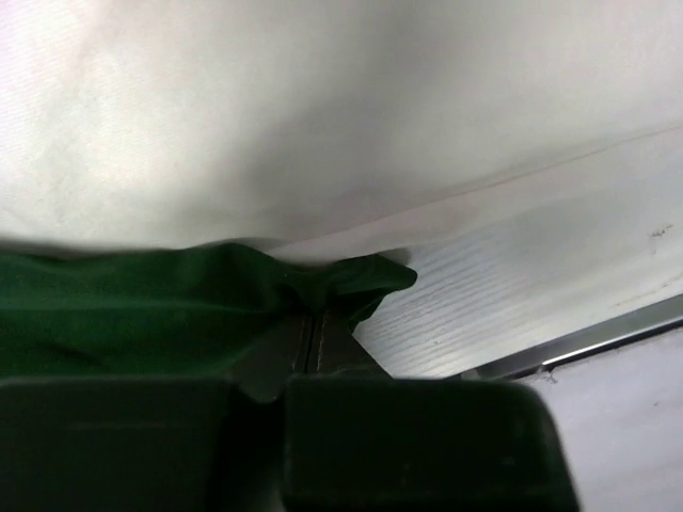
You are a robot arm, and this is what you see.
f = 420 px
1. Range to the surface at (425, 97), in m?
It's 0.102 m away.
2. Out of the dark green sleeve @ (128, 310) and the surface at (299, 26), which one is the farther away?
The dark green sleeve @ (128, 310), I'd say.
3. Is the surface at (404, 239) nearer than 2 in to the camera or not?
no
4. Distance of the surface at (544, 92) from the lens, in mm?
104 mm from the camera.
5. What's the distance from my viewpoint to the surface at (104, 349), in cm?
It's roughly 14.5 cm from the lens.
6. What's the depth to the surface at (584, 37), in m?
The camera is 0.096 m from the surface at (584, 37).
